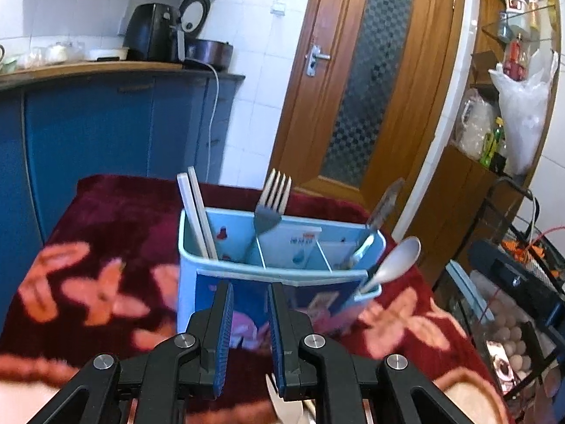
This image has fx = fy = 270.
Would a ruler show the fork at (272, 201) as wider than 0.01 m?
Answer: yes
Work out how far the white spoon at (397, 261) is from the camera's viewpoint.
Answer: The white spoon at (397, 261) sits about 23.9 cm away.
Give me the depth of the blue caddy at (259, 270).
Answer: That's 17.2 cm.
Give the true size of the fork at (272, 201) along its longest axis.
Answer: My estimate is 5.8 cm.
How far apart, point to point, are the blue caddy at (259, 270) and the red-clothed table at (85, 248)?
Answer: Around 24.2 cm.
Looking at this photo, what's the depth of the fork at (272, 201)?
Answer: 22.6 cm.
